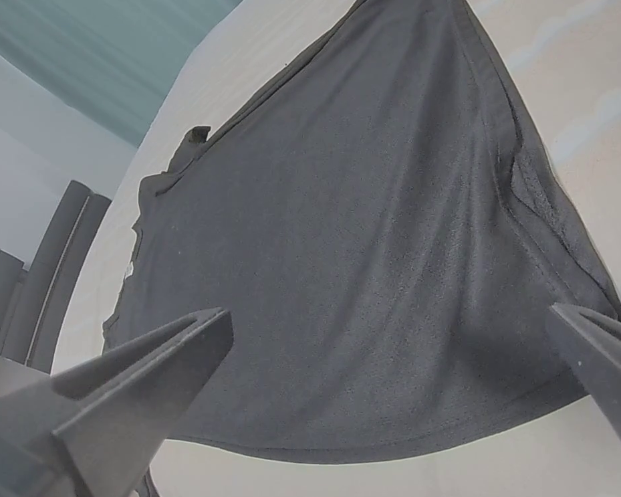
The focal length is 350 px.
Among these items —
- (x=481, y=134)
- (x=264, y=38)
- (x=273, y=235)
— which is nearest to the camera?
(x=481, y=134)

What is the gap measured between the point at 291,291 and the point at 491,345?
0.467ft

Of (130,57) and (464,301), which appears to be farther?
(130,57)

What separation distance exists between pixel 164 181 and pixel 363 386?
0.509 metres

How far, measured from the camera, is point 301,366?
215 mm

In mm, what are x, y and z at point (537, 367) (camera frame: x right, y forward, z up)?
(84, 119, -52)

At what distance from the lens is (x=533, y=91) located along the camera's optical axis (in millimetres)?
155

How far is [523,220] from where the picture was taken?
13.9cm

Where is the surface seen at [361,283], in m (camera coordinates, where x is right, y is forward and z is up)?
(0.029, 0.202, -0.021)

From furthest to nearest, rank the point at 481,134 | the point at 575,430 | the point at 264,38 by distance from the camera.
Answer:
the point at 264,38 → the point at 481,134 → the point at 575,430

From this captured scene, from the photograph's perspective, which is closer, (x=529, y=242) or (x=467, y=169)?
(x=529, y=242)

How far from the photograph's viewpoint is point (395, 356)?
171mm

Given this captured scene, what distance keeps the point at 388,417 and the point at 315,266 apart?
0.107 meters

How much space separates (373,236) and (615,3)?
213 mm

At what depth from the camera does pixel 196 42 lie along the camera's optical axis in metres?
1.686

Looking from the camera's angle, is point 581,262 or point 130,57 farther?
point 130,57

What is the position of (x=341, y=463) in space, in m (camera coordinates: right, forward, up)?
(0.012, 0.172, -0.110)

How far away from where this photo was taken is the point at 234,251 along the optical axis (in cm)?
32.8

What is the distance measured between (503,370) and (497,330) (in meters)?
0.017

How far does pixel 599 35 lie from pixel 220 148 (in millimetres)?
439

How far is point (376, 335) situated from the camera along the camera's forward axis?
182mm

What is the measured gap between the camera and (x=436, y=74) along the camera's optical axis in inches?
8.12

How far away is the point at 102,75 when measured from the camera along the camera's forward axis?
1.943m
